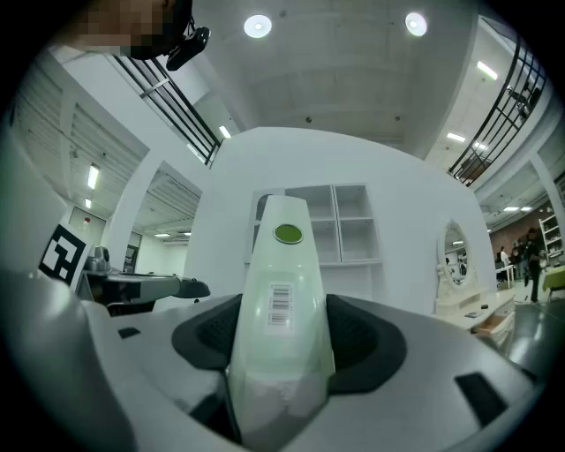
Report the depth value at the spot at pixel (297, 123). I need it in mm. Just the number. 3976
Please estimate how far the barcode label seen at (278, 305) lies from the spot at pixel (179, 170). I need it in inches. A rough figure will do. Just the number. 87
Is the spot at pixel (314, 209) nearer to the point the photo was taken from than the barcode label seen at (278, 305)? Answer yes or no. no
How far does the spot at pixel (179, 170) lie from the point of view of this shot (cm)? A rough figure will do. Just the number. 151
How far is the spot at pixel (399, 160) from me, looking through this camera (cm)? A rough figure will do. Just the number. 124
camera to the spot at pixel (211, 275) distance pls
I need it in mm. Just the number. 1281
